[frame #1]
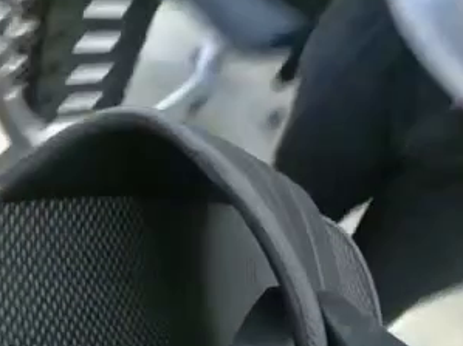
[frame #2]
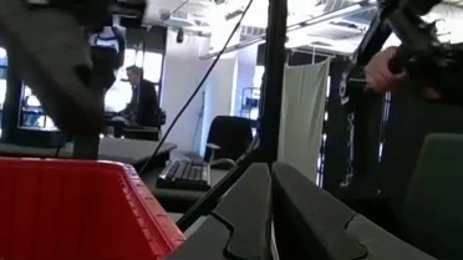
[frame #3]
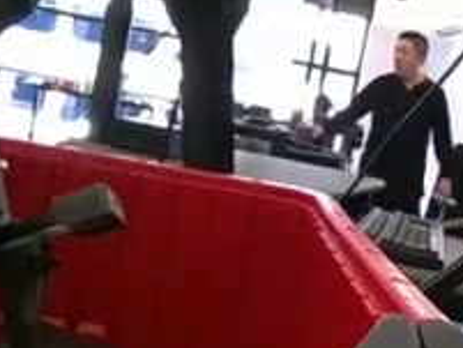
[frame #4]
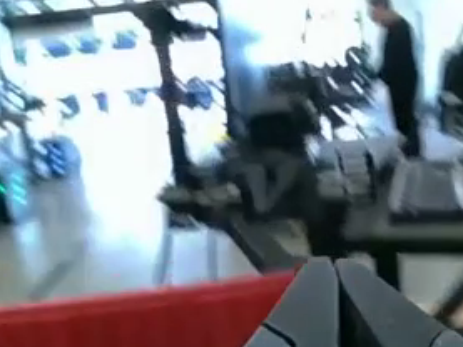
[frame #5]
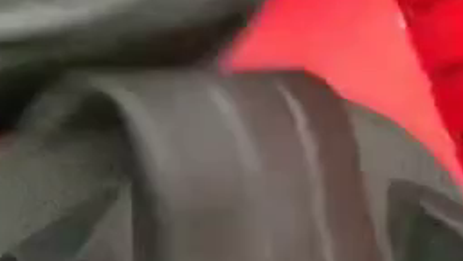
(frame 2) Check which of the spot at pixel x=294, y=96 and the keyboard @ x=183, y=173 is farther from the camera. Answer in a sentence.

Of the spot at pixel x=294, y=96 and the keyboard @ x=183, y=173, the one with the larger depth is the spot at pixel x=294, y=96.

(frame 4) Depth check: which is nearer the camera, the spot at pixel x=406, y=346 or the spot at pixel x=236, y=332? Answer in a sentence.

The spot at pixel x=406, y=346 and the spot at pixel x=236, y=332 differ in depth, and the closer of them is the spot at pixel x=406, y=346.

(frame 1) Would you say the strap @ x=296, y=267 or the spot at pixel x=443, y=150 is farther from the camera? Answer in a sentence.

As for the strap @ x=296, y=267 and the spot at pixel x=443, y=150, the farther away is the spot at pixel x=443, y=150.

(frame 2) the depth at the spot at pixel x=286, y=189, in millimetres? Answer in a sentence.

The range from the camera to the spot at pixel x=286, y=189 is 88 millimeters.

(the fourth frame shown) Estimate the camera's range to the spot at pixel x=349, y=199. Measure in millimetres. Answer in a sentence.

From the lens, the spot at pixel x=349, y=199 is about 525 millimeters away.

